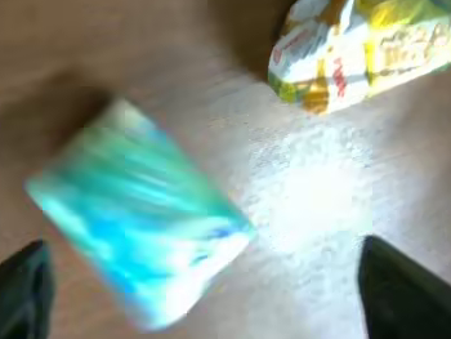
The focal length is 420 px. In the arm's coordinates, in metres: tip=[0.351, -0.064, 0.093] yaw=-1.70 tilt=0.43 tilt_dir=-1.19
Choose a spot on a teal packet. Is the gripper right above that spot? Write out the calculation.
Teal packet: pixel (137, 213)
Going straight down, the gripper lands at: (141, 164)
Gap right in the picture: about -0.004 m
Gap up in the picture: about -0.015 m
Picture right, in the arm's axes = (cos(yaw), sin(yaw)) = (cos(-1.70), sin(-1.70)) = (-0.129, -0.992)
Picture up, in the arm's axes = (-sin(yaw), cos(yaw)) = (0.992, -0.129)
Move = gap right * picture right + gap up * picture up = -0.004 * (-0.129, -0.992) + (-0.015) * (0.992, -0.129) = (-0.014, 0.006) m
Target = tip + move = (0.351, -0.064) + (-0.014, 0.006) = (0.337, -0.058) m
Distance to move = sqrt((-0.014)^2 + 0.006^2) = 0.015 m
Lined up (within 0.02 m)? 0.015 < 0.02, so yes
